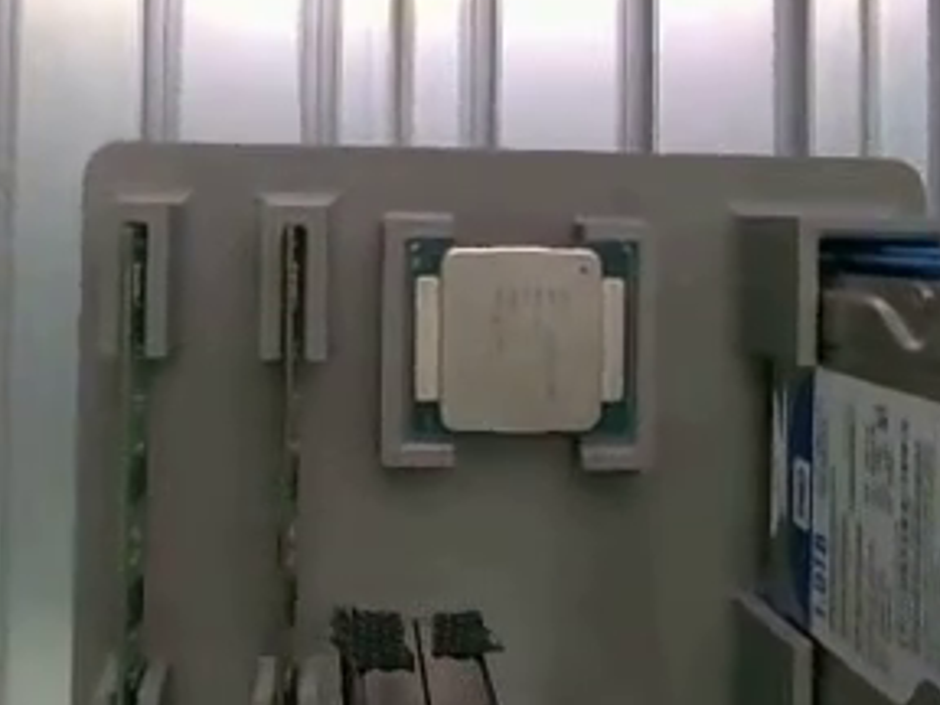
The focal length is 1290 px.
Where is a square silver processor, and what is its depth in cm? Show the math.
Position in the image: (523, 311)
Edge pixels: (520, 249), (520, 432)
Size in pixels = 432 − 249 = 183 px
Real size ≈ 4.3 cm
Distance = focal length × real size ÷ size in pixels = 1290 × 4.3 ÷ 183 = 30.3 cm
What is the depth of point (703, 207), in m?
0.318
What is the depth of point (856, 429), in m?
0.262
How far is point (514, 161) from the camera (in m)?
0.317
